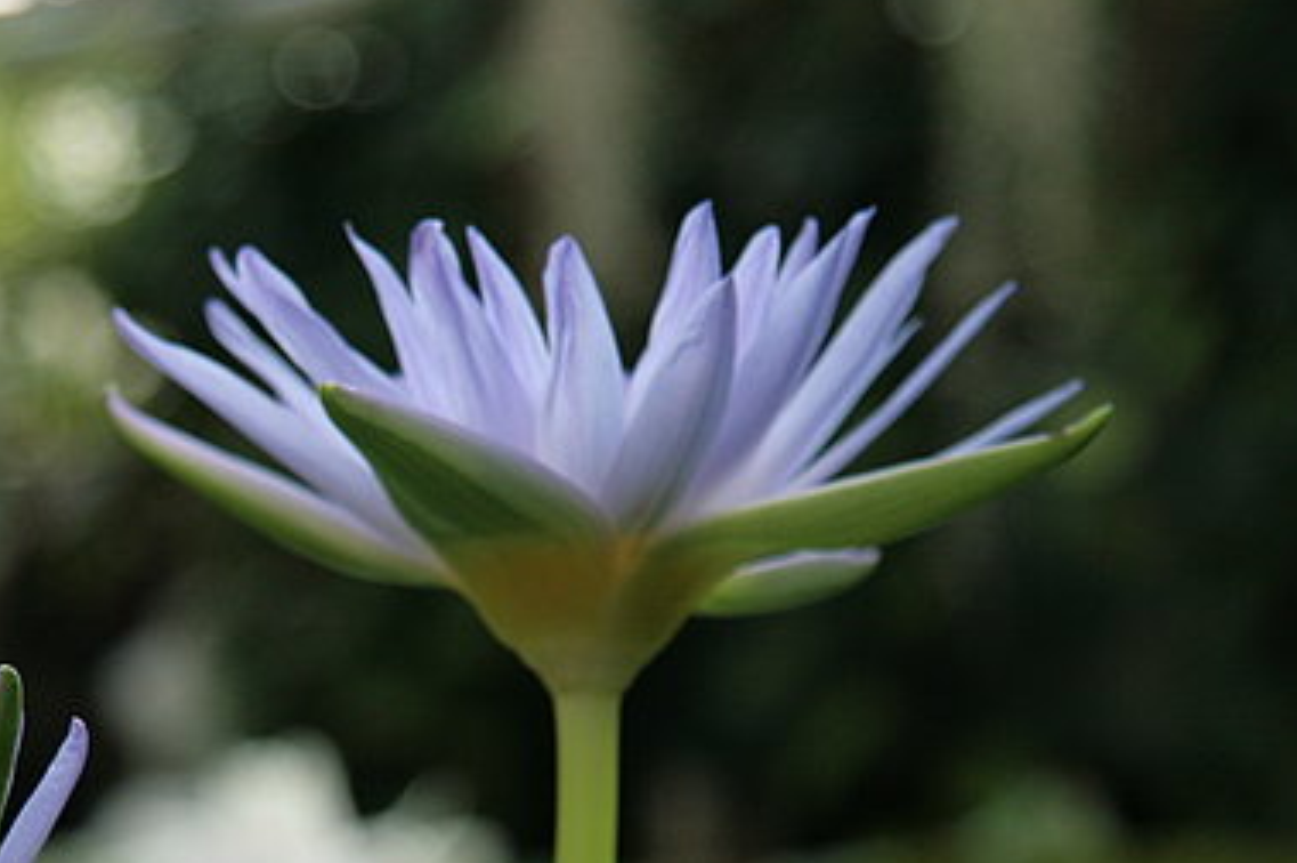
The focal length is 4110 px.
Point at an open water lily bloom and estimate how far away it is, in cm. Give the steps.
Pixel: (590, 429)
Edges: (118, 422), (1089, 436)
Apparent span = sqrt((1089 - 118)^2 + (436 - 422)^2) = 971 px
Physical span ≈ 12.7 cm
Depth = focal length * physical span / apparent span = 4110 * 12.7 / 971 = 53.8 cm
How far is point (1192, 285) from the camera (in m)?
4.186
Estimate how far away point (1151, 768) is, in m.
4.190
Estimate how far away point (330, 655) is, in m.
4.945
